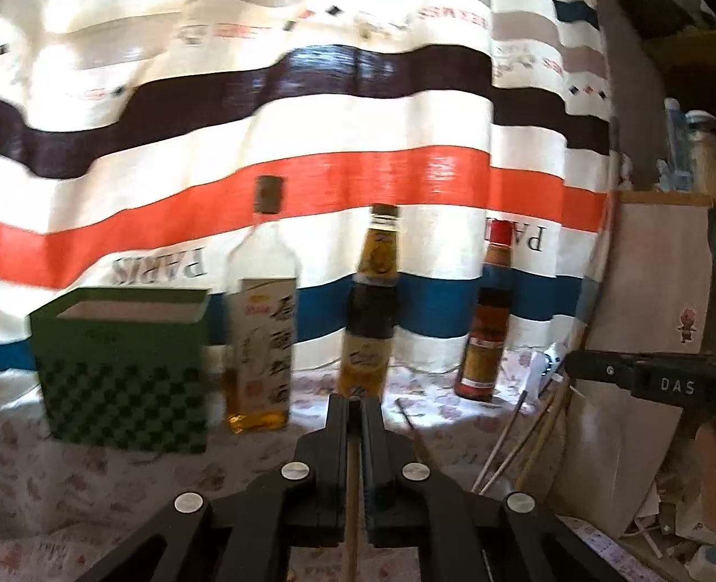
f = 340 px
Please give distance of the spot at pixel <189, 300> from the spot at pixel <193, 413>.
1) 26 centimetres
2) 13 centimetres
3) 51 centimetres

2)

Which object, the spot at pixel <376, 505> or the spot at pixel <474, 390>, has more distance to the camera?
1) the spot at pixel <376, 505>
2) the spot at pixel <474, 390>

2)

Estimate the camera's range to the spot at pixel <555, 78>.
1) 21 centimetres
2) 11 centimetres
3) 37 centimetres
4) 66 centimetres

3)

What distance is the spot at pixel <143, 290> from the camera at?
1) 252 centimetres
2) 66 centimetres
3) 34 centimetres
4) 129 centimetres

3)

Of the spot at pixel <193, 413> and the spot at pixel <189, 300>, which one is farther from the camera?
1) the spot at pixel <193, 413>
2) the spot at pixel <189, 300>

2)

